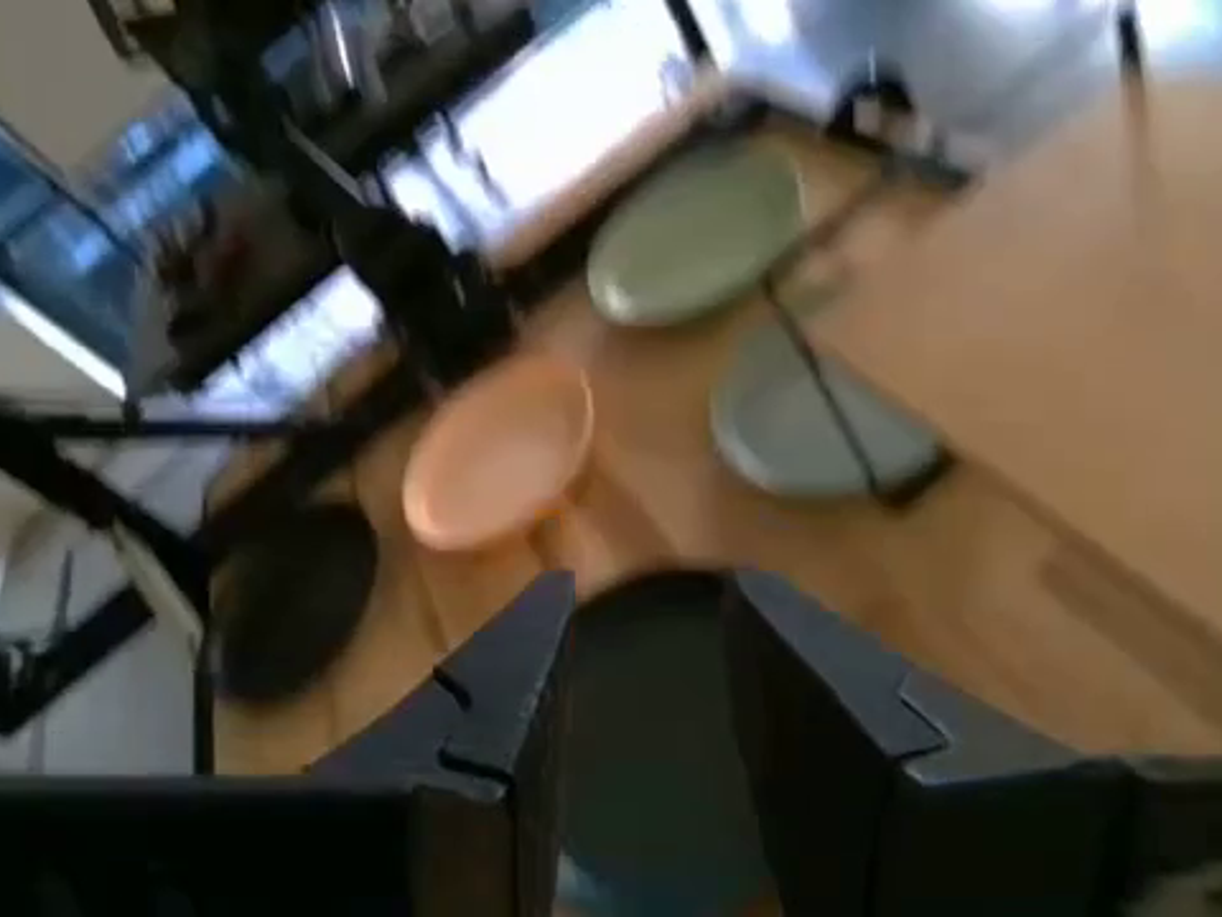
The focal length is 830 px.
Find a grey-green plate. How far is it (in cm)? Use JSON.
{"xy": [688, 243], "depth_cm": 74.5}
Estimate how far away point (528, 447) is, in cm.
69.5
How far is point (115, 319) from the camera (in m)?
3.392
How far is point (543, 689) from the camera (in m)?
0.071
